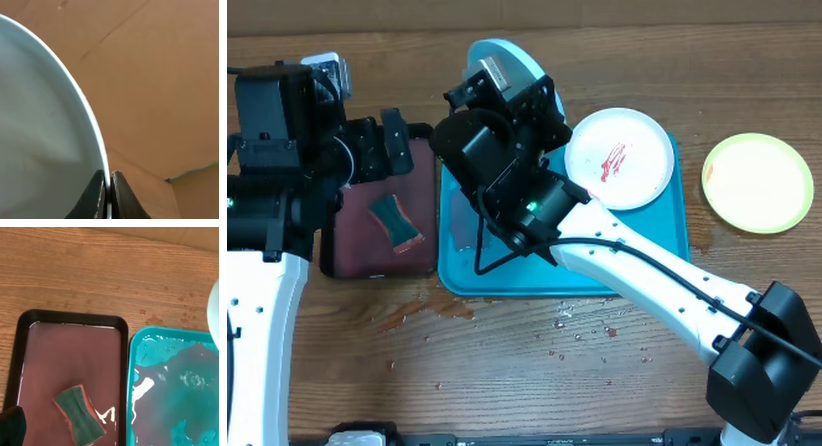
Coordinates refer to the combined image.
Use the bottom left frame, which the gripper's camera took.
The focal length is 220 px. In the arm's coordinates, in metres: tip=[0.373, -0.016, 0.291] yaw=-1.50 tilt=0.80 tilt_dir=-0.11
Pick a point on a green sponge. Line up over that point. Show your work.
Green sponge: at (78, 416)
Going straight down, the gripper lands at: (97, 416)
Gap right in the image: about -0.030 m
Gap up in the image: about -0.001 m
Image right, in the arm's axes = (cos(yaw), sin(yaw)) = (cos(-1.50), sin(-1.50)) = (0.071, -0.997)
Image up, in the arm's axes = (-sin(yaw), cos(yaw)) = (0.997, 0.071)
Move = gap right * image right + gap up * image up = -0.030 * (0.071, -0.997) + (-0.001) * (0.997, 0.071) = (-0.003, 0.030) m
Target = tip + move = (0.373, -0.016) + (-0.003, 0.030) = (0.370, 0.014) m
Length of the move = sqrt((-0.003)^2 + 0.030^2) = 0.030 m
Lined up already (within 0.02 m)? 0.030 >= 0.02, so no
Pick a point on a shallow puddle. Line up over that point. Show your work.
Shallow puddle: at (184, 395)
Going straight down, the gripper lands at: (97, 416)
Gap right in the image: about 0.159 m
Gap up in the image: about 0.038 m
Image right, in the arm's axes = (cos(yaw), sin(yaw)) = (cos(-1.50), sin(-1.50)) = (0.071, -0.997)
Image up, in the arm's axes = (-sin(yaw), cos(yaw)) = (0.997, 0.071)
Move = gap right * image right + gap up * image up = 0.159 * (0.071, -0.997) + 0.038 * (0.997, 0.071) = (0.049, -0.156) m
Target = tip + move = (0.373, -0.016) + (0.049, -0.156) = (0.422, -0.172) m
Length of the move = sqrt(0.049^2 + (-0.156)^2) = 0.164 m
Lined up already (within 0.02 m)? 0.164 >= 0.02, so no
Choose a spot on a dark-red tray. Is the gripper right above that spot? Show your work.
Dark-red tray: at (70, 355)
Going straight down, the gripper lands at: (97, 416)
Gap right in the image: about -0.055 m
Gap up in the image: about 0.104 m
Image right, in the arm's axes = (cos(yaw), sin(yaw)) = (cos(-1.50), sin(-1.50)) = (0.071, -0.997)
Image up, in the arm's axes = (-sin(yaw), cos(yaw)) = (0.997, 0.071)
Move = gap right * image right + gap up * image up = -0.055 * (0.071, -0.997) + 0.104 * (0.997, 0.071) = (0.100, 0.062) m
Target = tip + move = (0.373, -0.016) + (0.100, 0.062) = (0.473, 0.046) m
Length of the move = sqrt(0.100^2 + 0.062^2) = 0.118 m
Lined up (within 0.02 m)? 0.118 >= 0.02, so no
